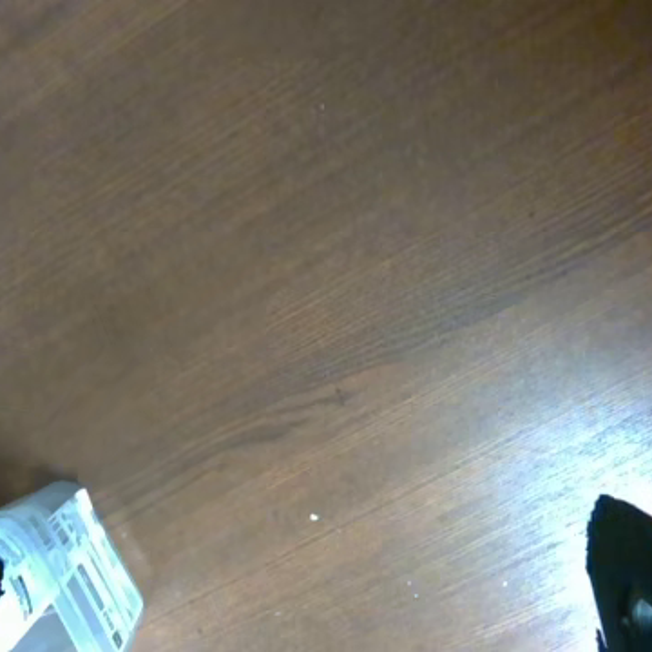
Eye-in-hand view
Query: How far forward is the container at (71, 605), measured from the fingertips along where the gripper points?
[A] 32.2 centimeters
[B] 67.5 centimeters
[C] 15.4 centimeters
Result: C
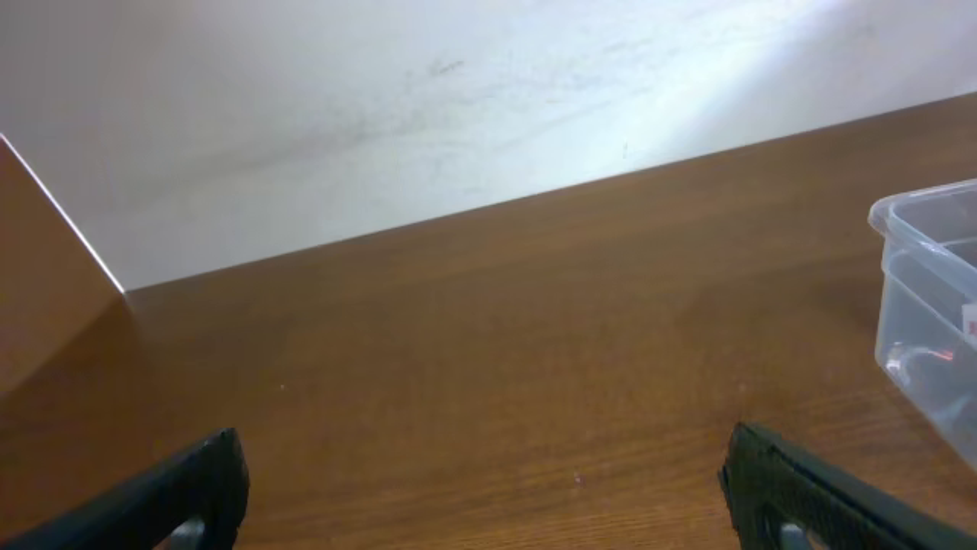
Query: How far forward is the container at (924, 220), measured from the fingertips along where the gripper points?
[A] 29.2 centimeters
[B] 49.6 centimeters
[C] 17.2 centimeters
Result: C
